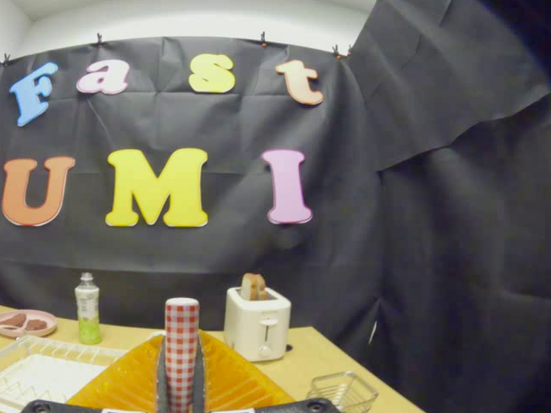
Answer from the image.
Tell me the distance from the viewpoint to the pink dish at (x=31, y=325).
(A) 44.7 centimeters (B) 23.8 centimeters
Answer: A
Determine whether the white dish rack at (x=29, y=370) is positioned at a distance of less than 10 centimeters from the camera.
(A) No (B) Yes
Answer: A
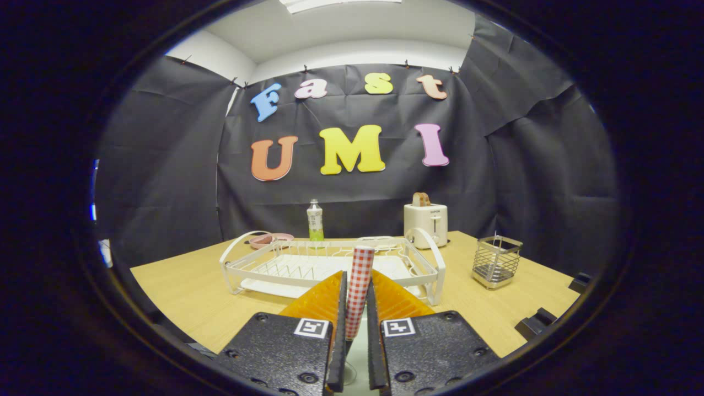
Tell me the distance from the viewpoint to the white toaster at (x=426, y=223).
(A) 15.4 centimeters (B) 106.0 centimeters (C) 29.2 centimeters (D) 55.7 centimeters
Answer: D
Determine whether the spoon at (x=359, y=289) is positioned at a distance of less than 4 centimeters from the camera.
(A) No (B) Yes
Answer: A
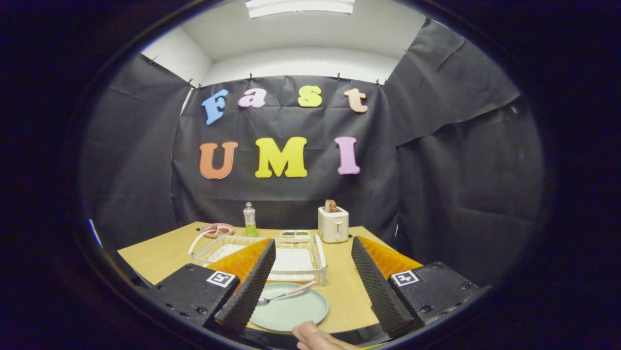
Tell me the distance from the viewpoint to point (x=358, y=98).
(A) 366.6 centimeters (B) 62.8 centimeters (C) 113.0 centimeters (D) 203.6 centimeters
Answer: C
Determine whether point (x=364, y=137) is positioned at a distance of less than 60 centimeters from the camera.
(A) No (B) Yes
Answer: A
